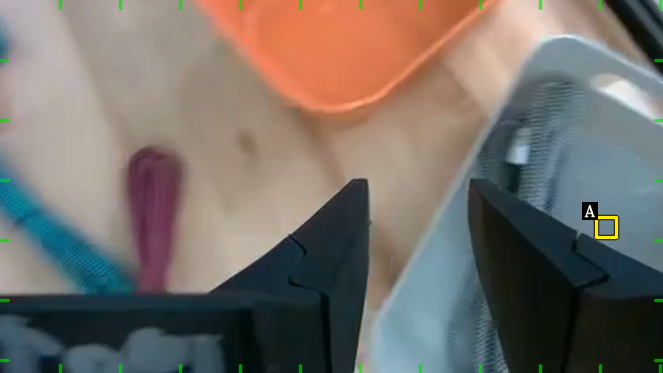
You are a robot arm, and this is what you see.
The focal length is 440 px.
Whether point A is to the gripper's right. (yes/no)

Yes

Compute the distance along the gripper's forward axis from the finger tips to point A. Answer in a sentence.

In the gripper's forward direction, the gap from the tips to point A measures 141 millimetres.

